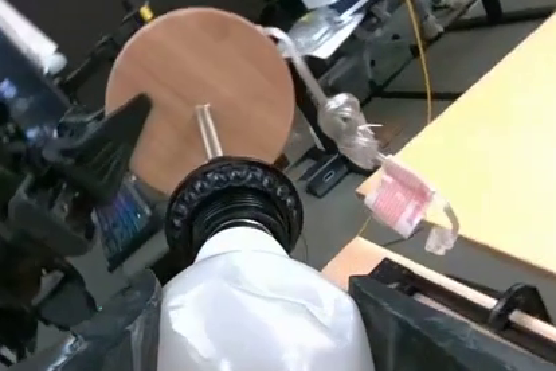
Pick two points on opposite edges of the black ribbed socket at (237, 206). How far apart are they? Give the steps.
True size ≈ 4.7 cm
Opposite edges: (165, 217), (298, 197)
Size in pixels = √((298 − 165)² + (217 − 197)²) = 134 px
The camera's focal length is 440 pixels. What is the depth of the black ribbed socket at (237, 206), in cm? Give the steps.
Distance from the camera = focal length × true size / size in pixels = 440 × 4.7 / 134 = 15.4 cm
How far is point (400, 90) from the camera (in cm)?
282.1
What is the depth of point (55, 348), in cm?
6.9
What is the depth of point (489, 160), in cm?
81.3
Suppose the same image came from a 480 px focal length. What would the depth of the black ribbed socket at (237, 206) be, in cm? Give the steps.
Distance from the camera = focal length × true size / size in pixels = 480 × 4.7 / 134 = 16.8 cm
